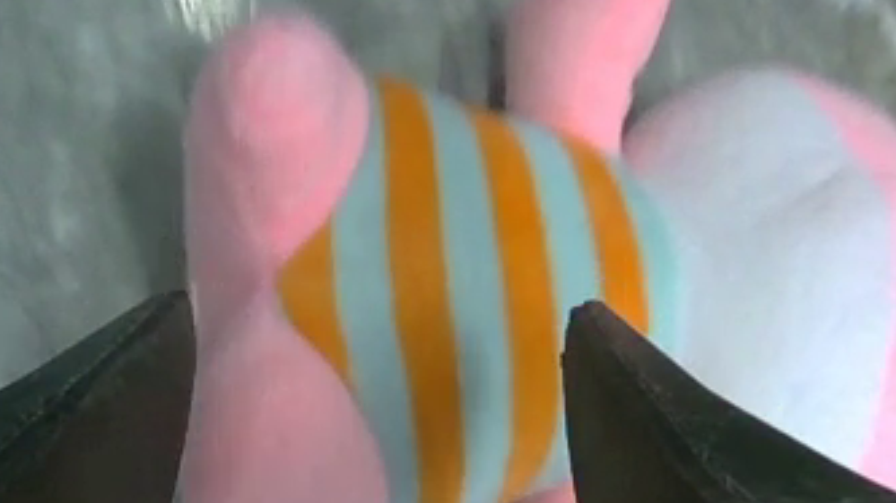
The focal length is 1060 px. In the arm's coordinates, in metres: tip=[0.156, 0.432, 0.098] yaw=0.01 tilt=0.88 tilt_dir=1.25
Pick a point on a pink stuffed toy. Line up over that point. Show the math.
Pink stuffed toy: pixel (399, 243)
Where the gripper would land: (337, 303)
Error right in the picture ≈ 0.011 m
Error up in the picture ≈ 0.008 m
Picture right, in the arm's axes = (cos(yaw), sin(yaw)) = (cos(0.01), sin(0.01)) = (1.000, 0.010)
Picture up, in the arm's axes = (-sin(yaw), cos(yaw)) = (-0.010, 1.000)
Move = error right × picture right + error up × picture up = 0.011 × (1.000, 0.010) + 0.008 × (-0.010, 1.000) = (0.011, 0.008) m
Goal = tip + move = (0.156, 0.432) + (0.011, 0.008) = (0.167, 0.440) m
Length of the move = √(0.011² + 0.008²) = 0.014 m
Lined up before moving (within 0.02 m)? 0.014 < 0.02, so yes
